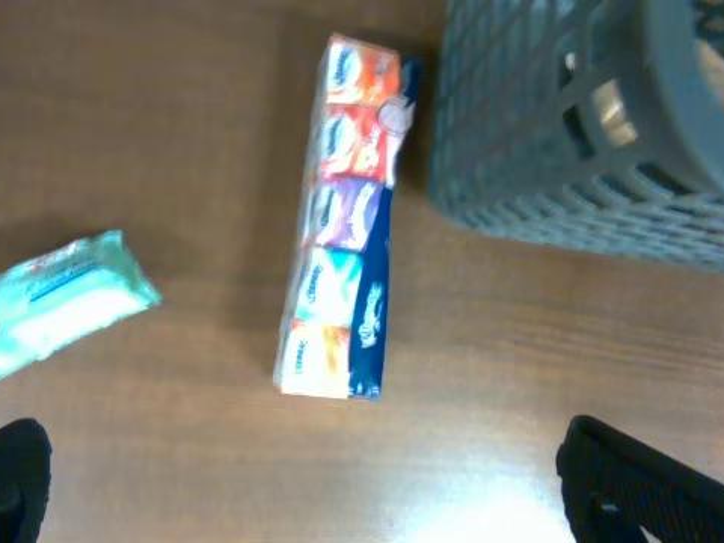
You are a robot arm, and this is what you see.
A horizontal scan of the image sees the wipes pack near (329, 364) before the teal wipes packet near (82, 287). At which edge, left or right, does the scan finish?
Left
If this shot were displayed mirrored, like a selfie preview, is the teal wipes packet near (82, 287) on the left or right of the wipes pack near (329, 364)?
Right
